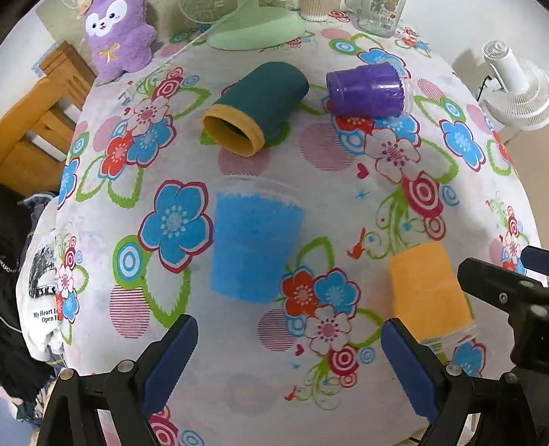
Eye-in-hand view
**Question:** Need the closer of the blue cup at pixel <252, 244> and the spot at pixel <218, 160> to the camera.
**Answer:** Between the blue cup at pixel <252, 244> and the spot at pixel <218, 160>, the one closer to the camera is the blue cup at pixel <252, 244>.

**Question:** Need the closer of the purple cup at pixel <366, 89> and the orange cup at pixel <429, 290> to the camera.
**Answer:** Between the purple cup at pixel <366, 89> and the orange cup at pixel <429, 290>, the one closer to the camera is the orange cup.

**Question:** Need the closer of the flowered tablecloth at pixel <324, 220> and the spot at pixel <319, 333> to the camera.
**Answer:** Between the flowered tablecloth at pixel <324, 220> and the spot at pixel <319, 333>, the one closer to the camera is the spot at pixel <319, 333>.

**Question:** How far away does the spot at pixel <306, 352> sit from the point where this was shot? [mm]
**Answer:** Measured from the camera, the spot at pixel <306, 352> is 184 mm away.

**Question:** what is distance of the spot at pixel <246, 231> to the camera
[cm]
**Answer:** The spot at pixel <246, 231> lies at roughly 15.4 cm from the camera.

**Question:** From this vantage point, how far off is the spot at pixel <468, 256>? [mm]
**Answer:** The spot at pixel <468, 256> sits 196 mm from the camera.

